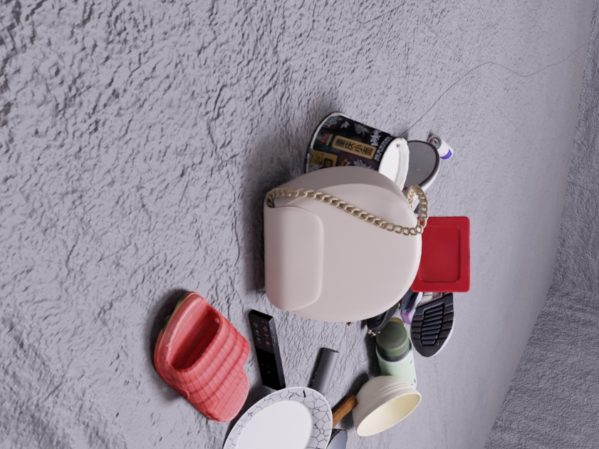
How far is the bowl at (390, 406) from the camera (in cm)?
135.1
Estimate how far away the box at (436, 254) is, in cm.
132.4
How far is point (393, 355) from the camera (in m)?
1.355
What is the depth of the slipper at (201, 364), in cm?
80.5
